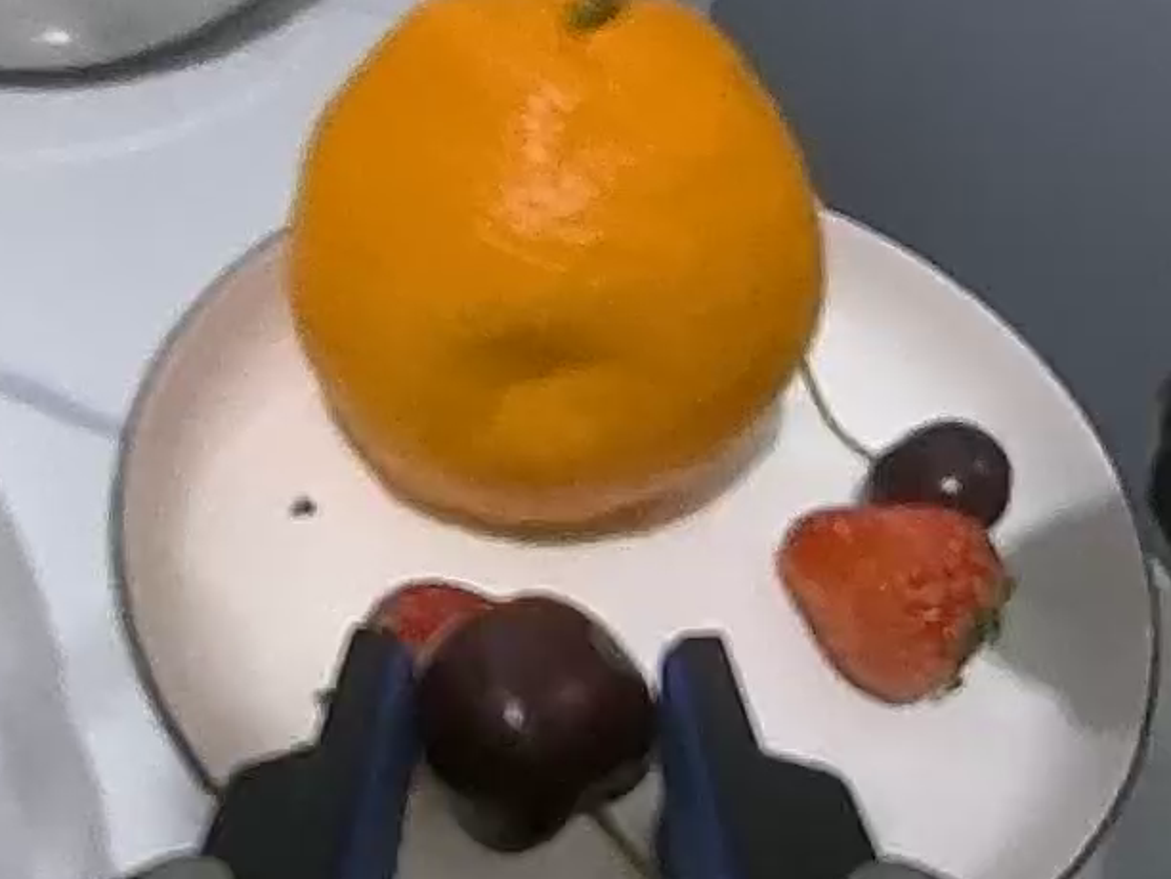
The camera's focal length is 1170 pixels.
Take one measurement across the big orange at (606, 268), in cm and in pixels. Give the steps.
True size ≈ 9.0 cm
Edge pixels: (288, 214), (821, 305)
Apparent size = sqrt((821 - 288)^2 + (305 - 214)^2) = 541 px
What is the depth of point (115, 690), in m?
0.19
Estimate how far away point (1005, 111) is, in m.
0.44
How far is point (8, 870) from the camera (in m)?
0.15
